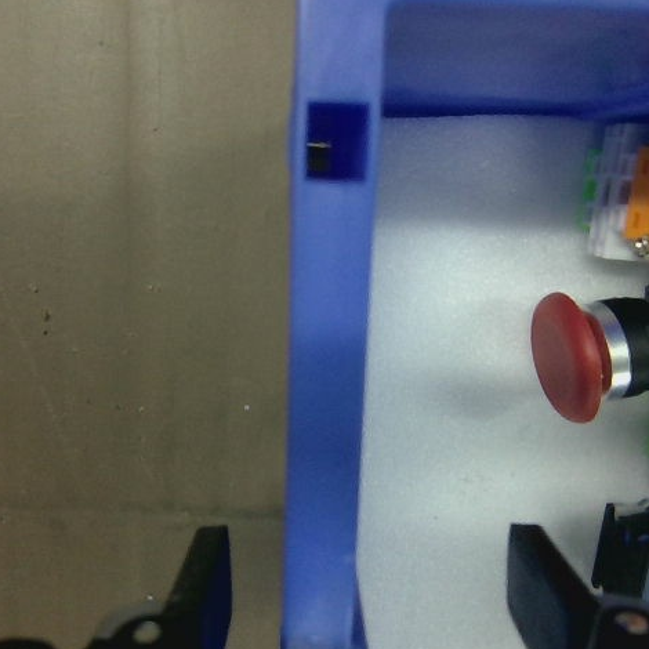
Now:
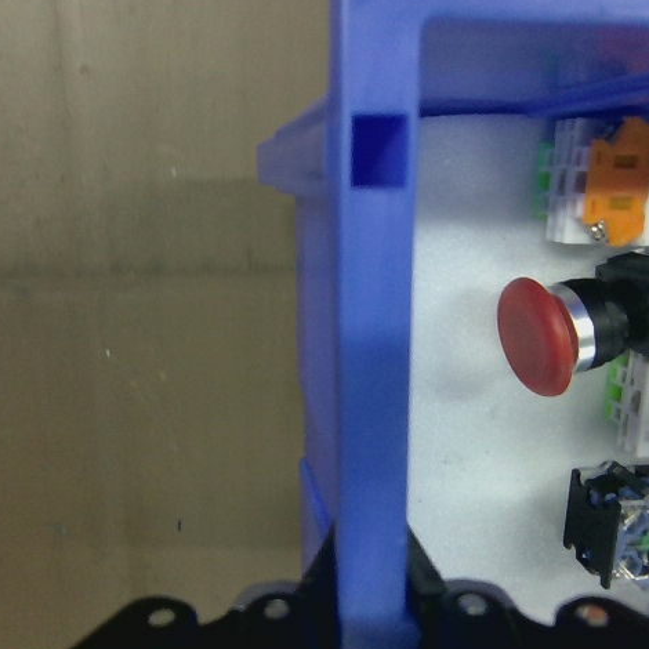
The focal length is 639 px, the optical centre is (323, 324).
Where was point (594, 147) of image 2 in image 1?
moved
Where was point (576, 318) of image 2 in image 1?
moved
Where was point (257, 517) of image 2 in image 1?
out of view
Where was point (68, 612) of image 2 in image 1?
out of view
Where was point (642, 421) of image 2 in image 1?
moved
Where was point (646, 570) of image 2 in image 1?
moved
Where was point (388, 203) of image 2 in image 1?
moved
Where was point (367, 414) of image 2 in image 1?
moved
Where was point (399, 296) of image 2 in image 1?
moved
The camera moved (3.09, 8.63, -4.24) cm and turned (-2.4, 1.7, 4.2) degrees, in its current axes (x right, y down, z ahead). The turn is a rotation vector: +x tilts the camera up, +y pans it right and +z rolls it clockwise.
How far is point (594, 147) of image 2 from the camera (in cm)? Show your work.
Match in image 1: it moved, so can't triangulate
Estimated depth ≈ 18.3 cm
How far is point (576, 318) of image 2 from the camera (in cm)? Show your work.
Match in image 1: it moved, so can't triangulate
Estimated depth ≈ 19.3 cm
